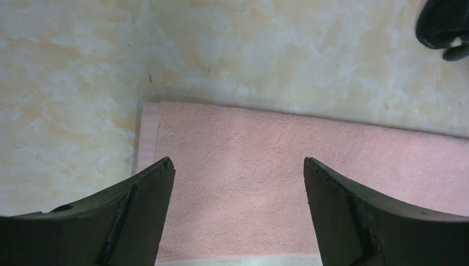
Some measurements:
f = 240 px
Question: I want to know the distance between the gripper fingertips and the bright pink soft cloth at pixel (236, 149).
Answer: Looks like 10.6 cm.

